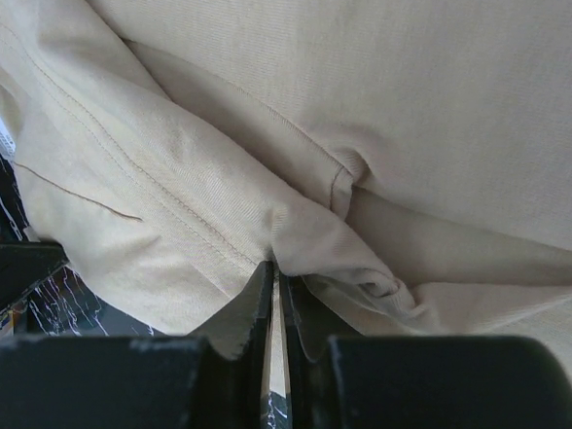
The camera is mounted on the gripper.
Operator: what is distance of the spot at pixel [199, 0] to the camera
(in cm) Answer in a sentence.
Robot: The distance from the camera to the spot at pixel [199, 0] is 11.8 cm.
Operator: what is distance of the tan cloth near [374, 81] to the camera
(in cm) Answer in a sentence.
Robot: The distance from the camera to the tan cloth near [374, 81] is 10.0 cm.
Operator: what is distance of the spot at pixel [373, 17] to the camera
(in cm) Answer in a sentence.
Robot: The distance from the camera to the spot at pixel [373, 17] is 9.5 cm.
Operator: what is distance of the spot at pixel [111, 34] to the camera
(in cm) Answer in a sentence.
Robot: The distance from the camera to the spot at pixel [111, 34] is 13.6 cm.
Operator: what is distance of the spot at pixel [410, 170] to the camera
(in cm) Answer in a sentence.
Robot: The distance from the camera to the spot at pixel [410, 170] is 10.4 cm.
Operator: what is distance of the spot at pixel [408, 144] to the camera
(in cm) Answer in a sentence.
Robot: The distance from the camera to the spot at pixel [408, 144] is 10.1 cm.
